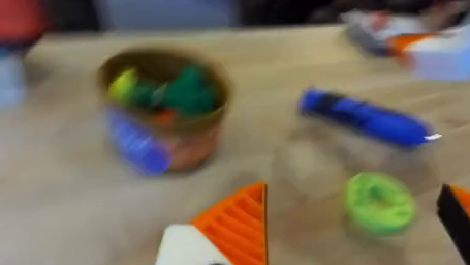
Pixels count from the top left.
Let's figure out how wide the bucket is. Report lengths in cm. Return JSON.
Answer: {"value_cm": 12.2}
